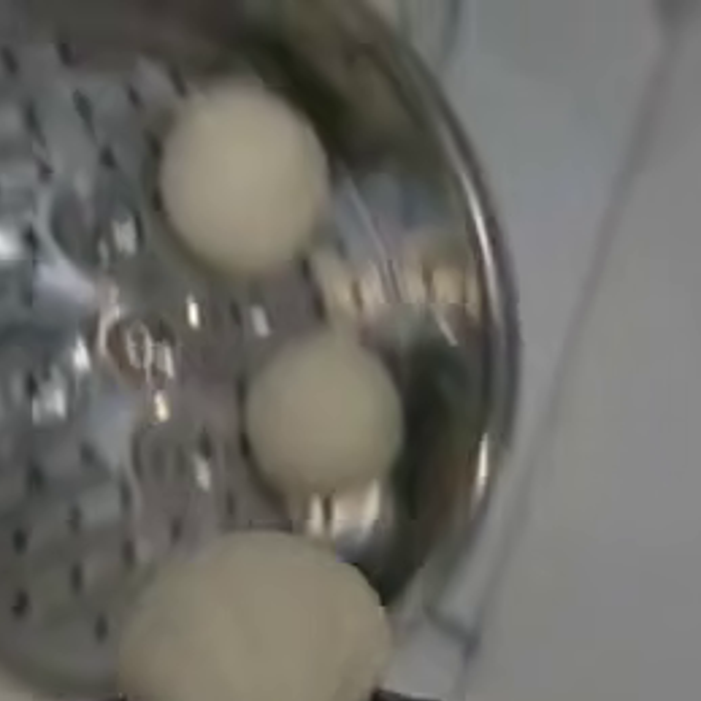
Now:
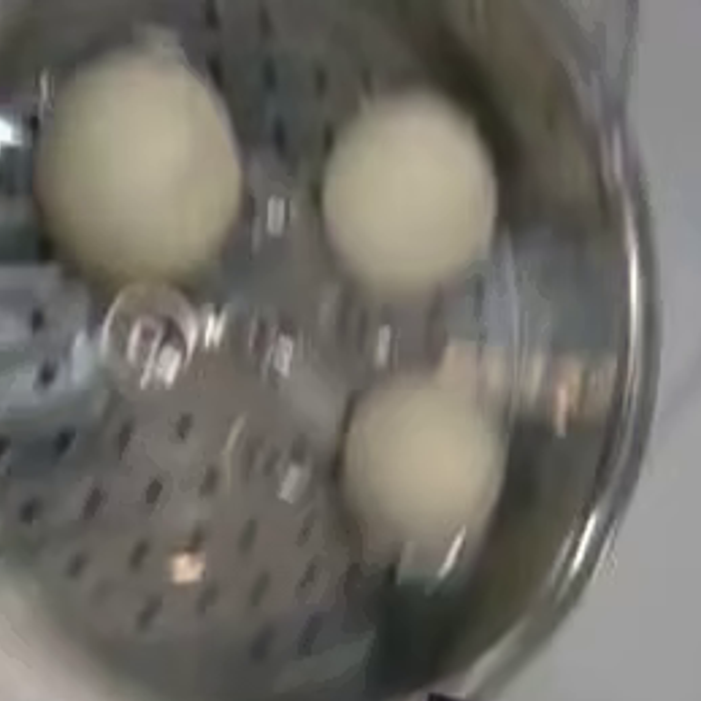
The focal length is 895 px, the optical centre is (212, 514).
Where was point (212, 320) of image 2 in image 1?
[87, 347]
